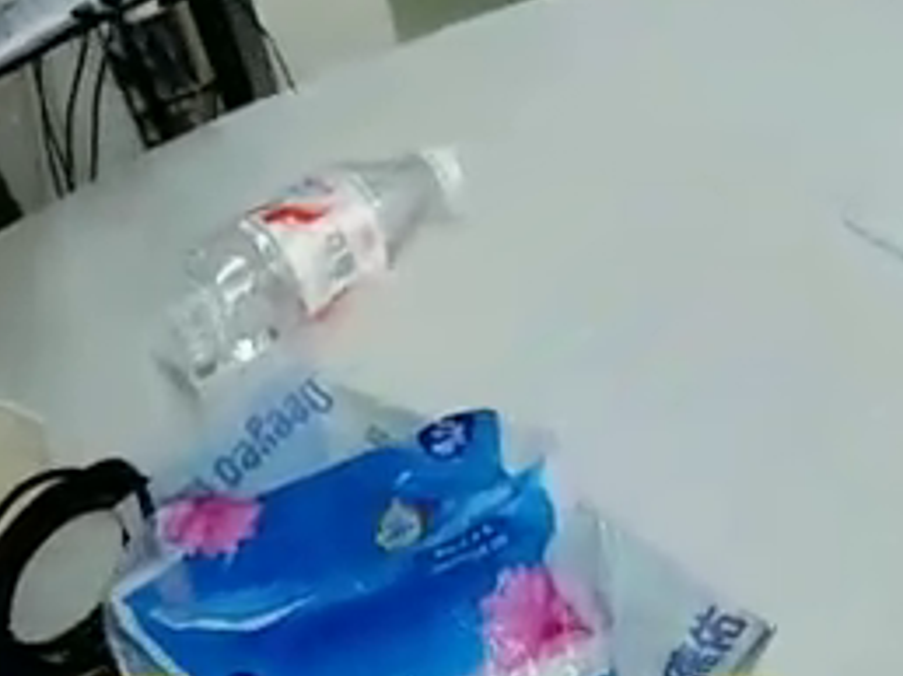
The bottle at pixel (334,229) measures 5 cm across.
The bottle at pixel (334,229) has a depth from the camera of 34 cm.
